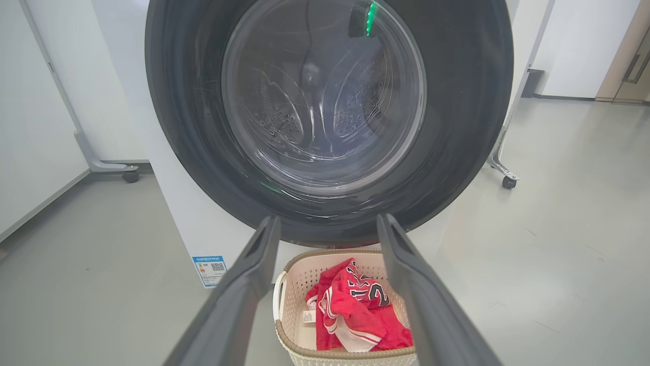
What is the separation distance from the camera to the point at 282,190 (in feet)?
1.481

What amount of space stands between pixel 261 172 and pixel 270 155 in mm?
35

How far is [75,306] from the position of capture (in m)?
0.435

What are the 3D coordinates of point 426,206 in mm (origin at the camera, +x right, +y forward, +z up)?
(164, 405, -20)

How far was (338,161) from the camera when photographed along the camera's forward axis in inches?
18.03

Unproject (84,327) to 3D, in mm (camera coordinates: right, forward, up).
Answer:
(-429, 413, -237)

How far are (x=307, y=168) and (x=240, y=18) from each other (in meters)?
0.246

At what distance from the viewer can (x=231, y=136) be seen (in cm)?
41.0

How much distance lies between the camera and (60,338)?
0.389 m

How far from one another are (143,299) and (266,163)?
371mm

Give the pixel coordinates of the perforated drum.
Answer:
(285,122)

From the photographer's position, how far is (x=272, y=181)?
44.8 cm

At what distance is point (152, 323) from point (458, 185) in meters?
0.591

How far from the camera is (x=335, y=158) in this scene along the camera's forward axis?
45.8 cm

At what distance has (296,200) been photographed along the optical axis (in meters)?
0.455
